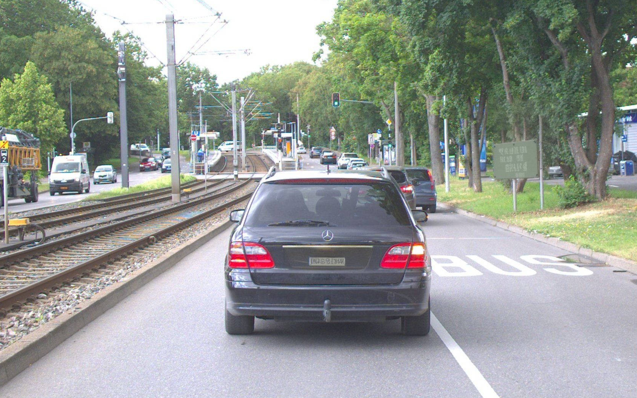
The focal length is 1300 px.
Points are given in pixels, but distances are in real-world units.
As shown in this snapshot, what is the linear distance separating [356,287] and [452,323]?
265cm

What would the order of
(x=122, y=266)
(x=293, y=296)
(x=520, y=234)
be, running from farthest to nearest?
1. (x=520, y=234)
2. (x=122, y=266)
3. (x=293, y=296)

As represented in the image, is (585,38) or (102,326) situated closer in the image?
(102,326)

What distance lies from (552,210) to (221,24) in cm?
2234

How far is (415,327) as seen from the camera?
36.4 feet

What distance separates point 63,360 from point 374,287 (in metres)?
2.48

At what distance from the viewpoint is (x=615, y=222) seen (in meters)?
26.9

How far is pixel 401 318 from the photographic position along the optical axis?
1019cm

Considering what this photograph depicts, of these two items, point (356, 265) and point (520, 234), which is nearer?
point (356, 265)

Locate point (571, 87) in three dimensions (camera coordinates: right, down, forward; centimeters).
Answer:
(601, -264, 3089)

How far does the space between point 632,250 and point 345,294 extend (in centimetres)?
1102

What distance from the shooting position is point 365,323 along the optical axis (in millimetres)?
10272

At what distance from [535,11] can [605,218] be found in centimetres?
511

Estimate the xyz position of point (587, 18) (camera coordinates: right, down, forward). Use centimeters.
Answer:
(593, -395, 2857)

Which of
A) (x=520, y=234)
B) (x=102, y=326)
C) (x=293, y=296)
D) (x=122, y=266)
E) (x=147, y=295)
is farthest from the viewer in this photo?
(x=520, y=234)

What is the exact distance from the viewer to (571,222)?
92.5 ft

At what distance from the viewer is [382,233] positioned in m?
10.3

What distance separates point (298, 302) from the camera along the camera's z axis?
33.4ft

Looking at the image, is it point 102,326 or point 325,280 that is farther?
point 102,326

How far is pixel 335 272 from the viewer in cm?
1032

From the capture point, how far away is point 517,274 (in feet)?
60.1

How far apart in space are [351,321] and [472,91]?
36.1 m

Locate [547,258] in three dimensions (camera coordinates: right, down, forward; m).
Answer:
(3.77, 0.97, 21.40)
